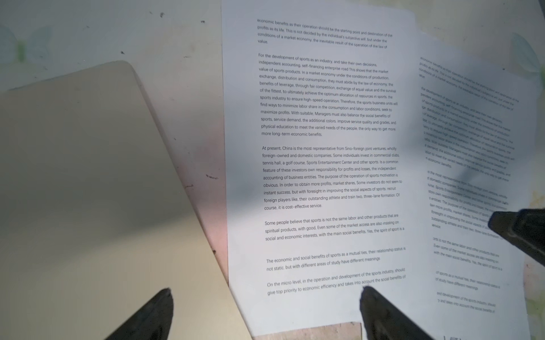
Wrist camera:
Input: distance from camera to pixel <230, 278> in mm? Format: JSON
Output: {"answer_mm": 163}
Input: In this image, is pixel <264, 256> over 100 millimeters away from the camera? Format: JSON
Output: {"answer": true}
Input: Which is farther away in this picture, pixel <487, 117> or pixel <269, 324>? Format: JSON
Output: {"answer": "pixel <487, 117>"}
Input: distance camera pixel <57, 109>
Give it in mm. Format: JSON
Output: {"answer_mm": 144}
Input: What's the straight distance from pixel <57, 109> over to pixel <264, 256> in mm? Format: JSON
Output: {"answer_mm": 195}
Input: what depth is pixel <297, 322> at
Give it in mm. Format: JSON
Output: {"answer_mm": 172}
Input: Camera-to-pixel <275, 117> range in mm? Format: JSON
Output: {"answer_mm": 178}
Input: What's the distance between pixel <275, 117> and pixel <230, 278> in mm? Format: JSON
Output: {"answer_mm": 140}
